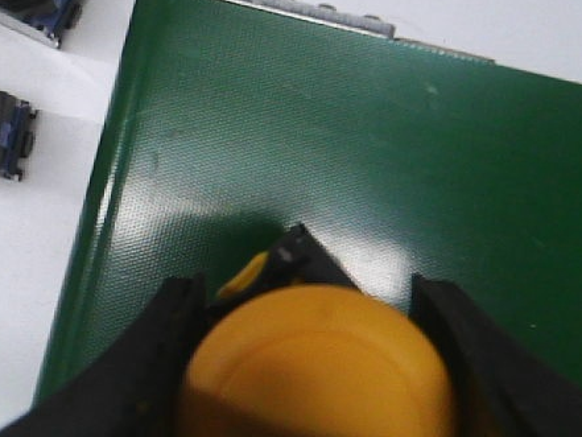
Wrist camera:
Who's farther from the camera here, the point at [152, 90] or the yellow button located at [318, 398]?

the point at [152, 90]

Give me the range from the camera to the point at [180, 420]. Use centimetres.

approximately 9.9 centimetres

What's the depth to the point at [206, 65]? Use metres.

approximately 0.190 metres

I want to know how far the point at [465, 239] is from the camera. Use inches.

approximately 7.6 inches

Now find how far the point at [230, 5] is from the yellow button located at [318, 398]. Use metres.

approximately 0.133 metres

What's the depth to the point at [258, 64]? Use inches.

approximately 7.5 inches

